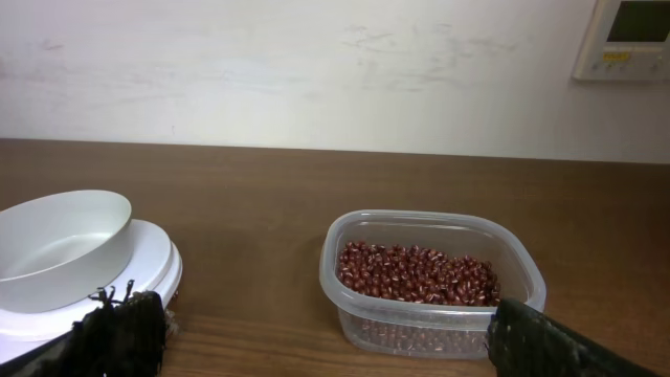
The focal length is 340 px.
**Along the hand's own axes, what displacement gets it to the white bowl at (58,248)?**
10.2 inches to the left, 4.4 inches down and 7.5 inches forward

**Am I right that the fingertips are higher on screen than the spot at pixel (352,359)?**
yep

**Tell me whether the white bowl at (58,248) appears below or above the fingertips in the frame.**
above

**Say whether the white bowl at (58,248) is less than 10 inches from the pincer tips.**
nope

